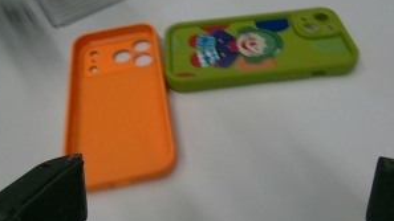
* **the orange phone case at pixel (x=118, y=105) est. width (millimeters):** 78
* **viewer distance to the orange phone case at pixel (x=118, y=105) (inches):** 8.9
